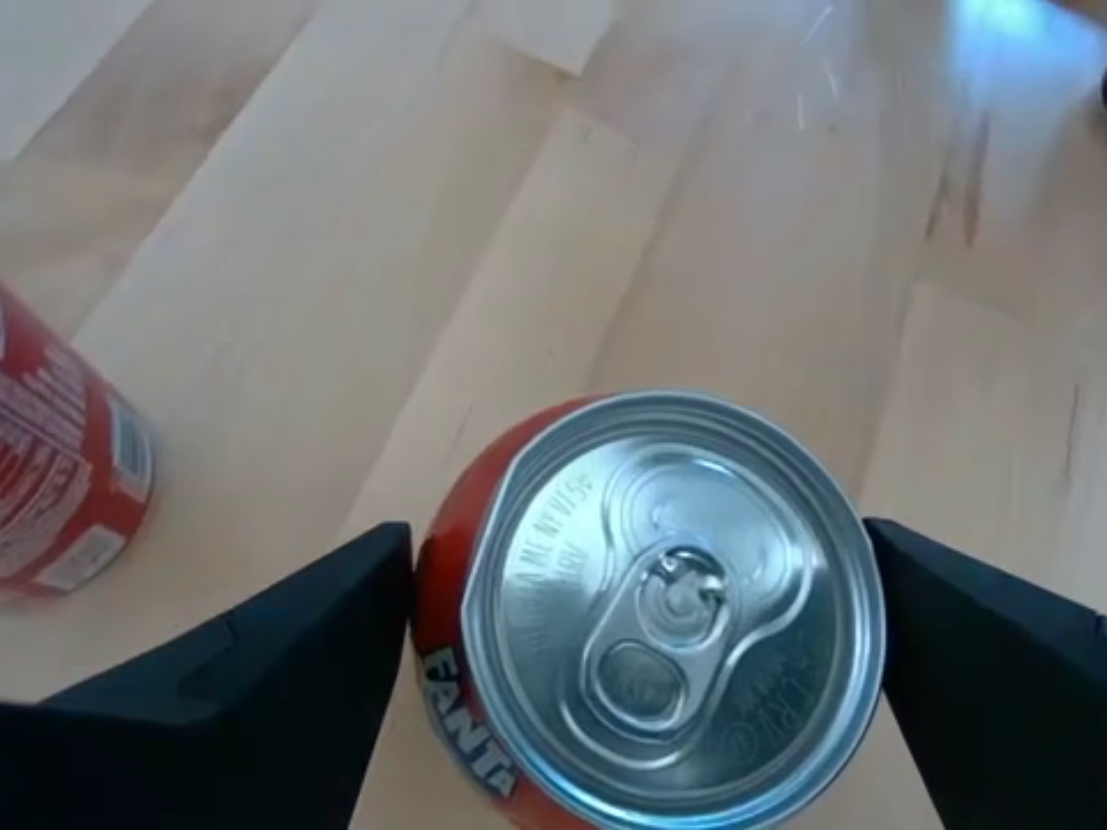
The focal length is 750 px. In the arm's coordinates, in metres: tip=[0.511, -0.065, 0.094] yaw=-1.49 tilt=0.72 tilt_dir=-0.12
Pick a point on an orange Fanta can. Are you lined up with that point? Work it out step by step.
Orange Fanta can: at (674, 612)
Where the gripper would land if it went straight down: (622, 552)
Offset right in the image: about 0.003 m
Offset up in the image: about -0.010 m
Image right, in the arm's axes = (cos(yaw), sin(yaw)) = (cos(-1.49), sin(-1.49)) = (0.081, -0.997)
Image up, in the arm's axes = (-sin(yaw), cos(yaw)) = (0.997, 0.081)
Move = offset right * image right + offset up * image up = 0.003 * (0.081, -0.997) + (-0.010) * (0.997, 0.081) = (-0.010, -0.004) m
Goal = tip + move = (0.511, -0.065) + (-0.010, -0.004) = (0.501, -0.069) m
Length of the move = sqrt((-0.010)^2 + (-0.004)^2) = 0.011 m
Lined up (within 0.02 m)? 0.011 < 0.02, so yes
